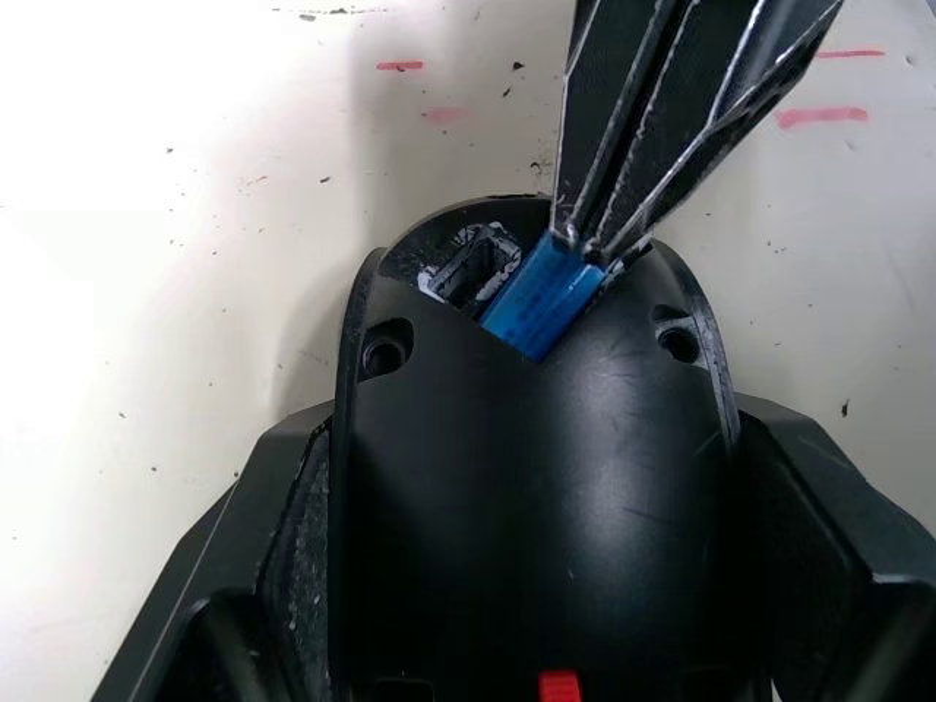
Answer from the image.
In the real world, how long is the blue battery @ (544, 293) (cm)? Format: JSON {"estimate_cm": 1.5}
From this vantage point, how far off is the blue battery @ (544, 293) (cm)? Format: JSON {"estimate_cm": 7.7}
